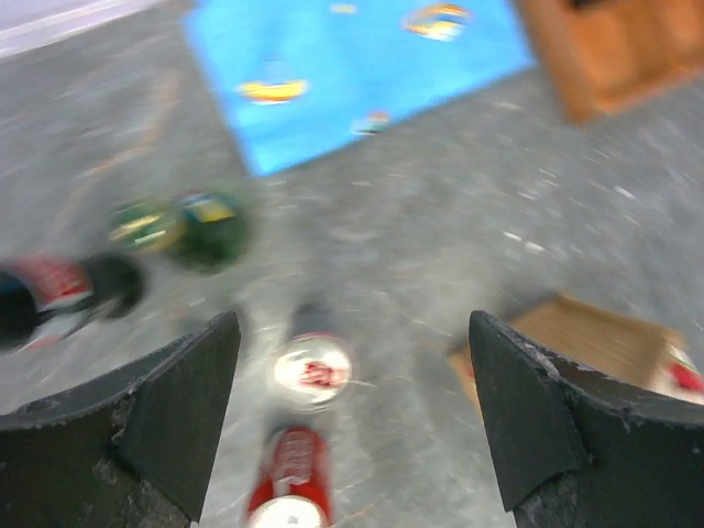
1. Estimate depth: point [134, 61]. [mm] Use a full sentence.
The z-distance from the camera to point [134, 61] is 388 mm.
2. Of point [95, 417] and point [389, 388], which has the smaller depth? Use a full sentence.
Checking point [95, 417] against point [389, 388], the one with less depth is point [95, 417].
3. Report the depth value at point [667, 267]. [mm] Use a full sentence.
The distance between the lens and point [667, 267] is 442 mm.
